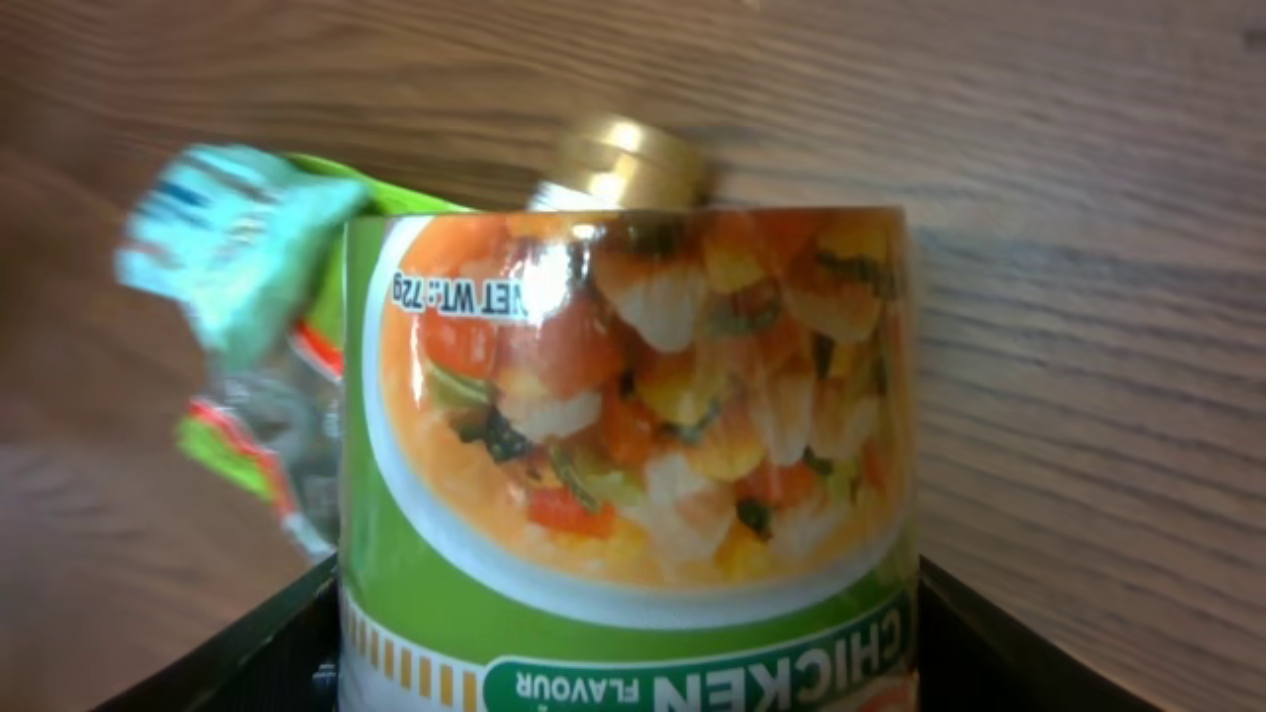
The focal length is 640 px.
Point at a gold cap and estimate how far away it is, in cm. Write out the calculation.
Pixel: (622, 161)
Endpoints: (563, 141), (700, 192)
Apparent span = √((700 - 563)² + (192 - 141)²) = 146 px
Real span ≈ 4.6 cm
Distance = focal length · real span / apparent span = 640 · 4.6 / 146 = 20.2 cm
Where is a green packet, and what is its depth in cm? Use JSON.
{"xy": [258, 432], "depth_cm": 27.7}
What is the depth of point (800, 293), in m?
0.062
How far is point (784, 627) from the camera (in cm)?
6.2
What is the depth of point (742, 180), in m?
0.224
